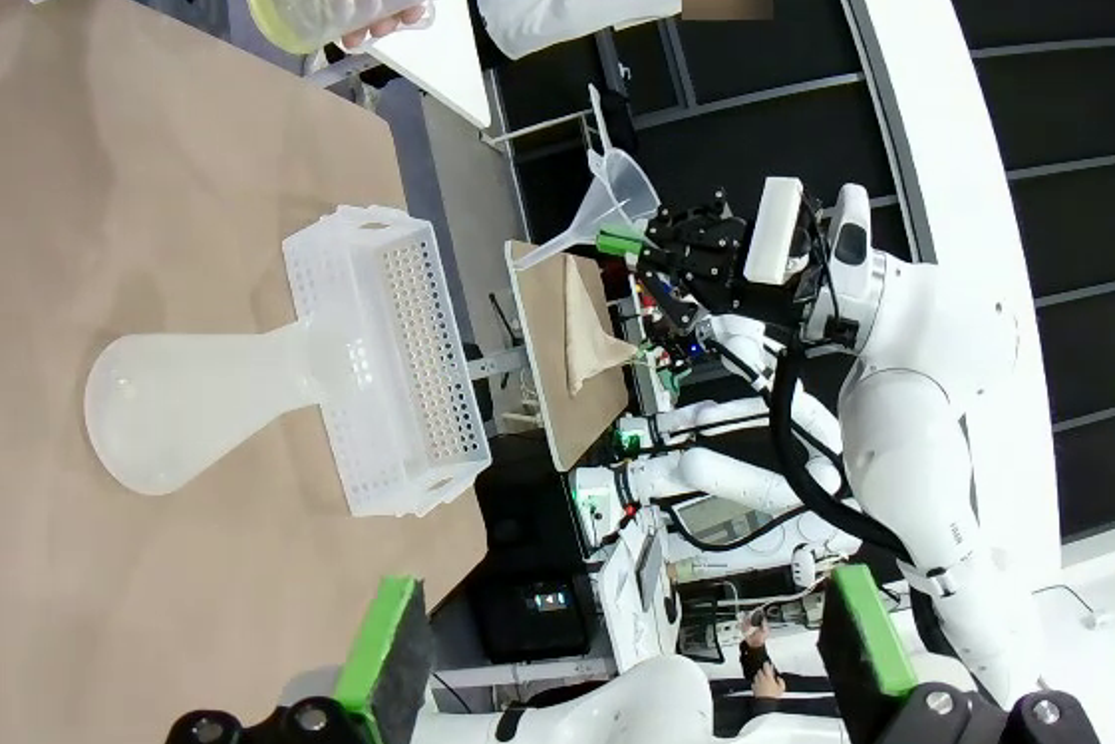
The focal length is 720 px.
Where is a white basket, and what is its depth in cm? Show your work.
Position in the image: (346, 267)
Edge pixels: (349, 208), (425, 511)
Size in the image = sqrt((425 - 349)**2 + (511 - 208)**2) = 312 px
True size ~ 28.8 cm
Depth = focal length * true size / size in the image = 720 * 28.8 / 312 = 66.5 cm
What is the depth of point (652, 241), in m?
0.567
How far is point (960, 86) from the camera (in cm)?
389.8
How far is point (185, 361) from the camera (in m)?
0.406
